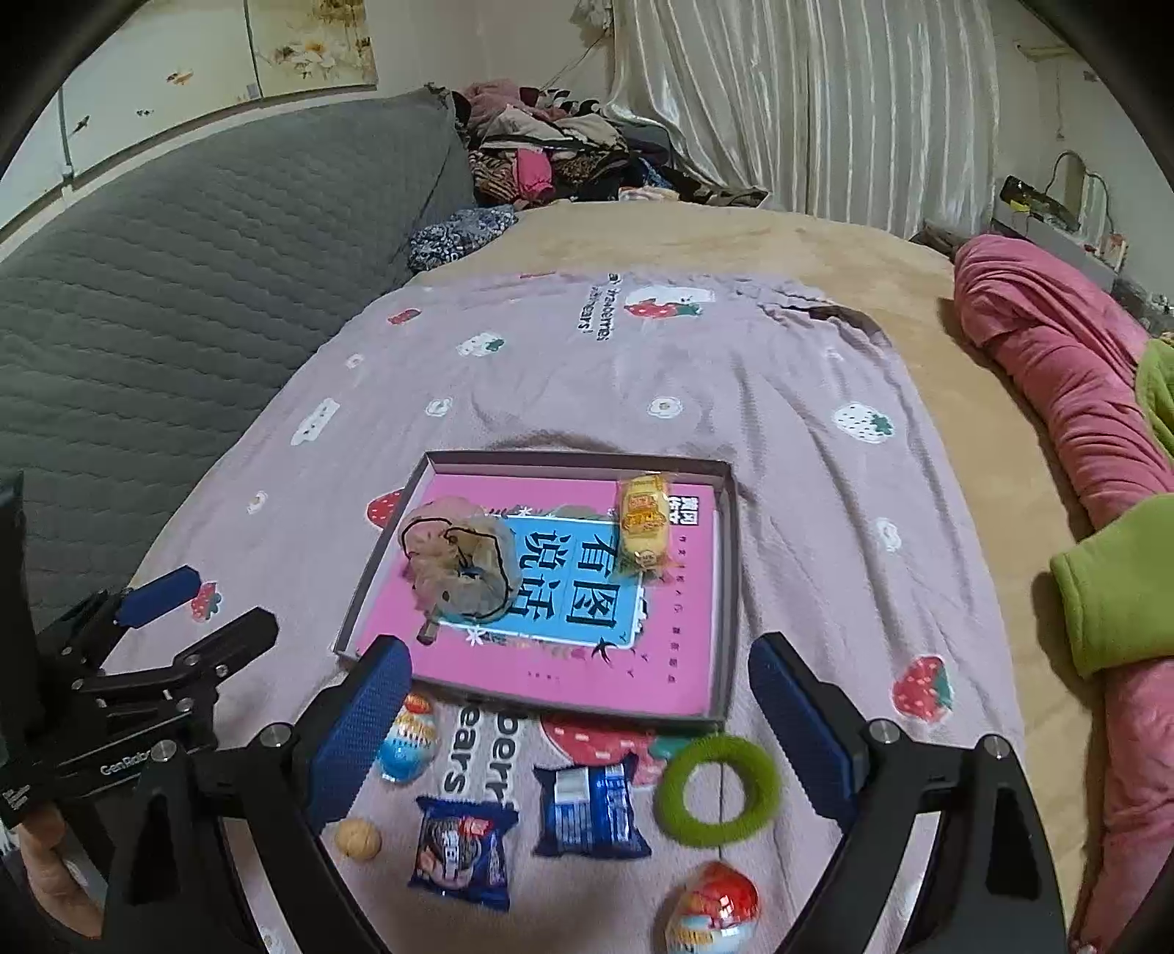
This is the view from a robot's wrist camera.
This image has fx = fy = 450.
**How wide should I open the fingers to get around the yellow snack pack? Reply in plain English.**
Somewhere near 4.0 cm.

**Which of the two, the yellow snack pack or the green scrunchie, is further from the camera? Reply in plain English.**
The yellow snack pack, I'd say.

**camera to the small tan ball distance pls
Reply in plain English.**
Around 22.1 cm.

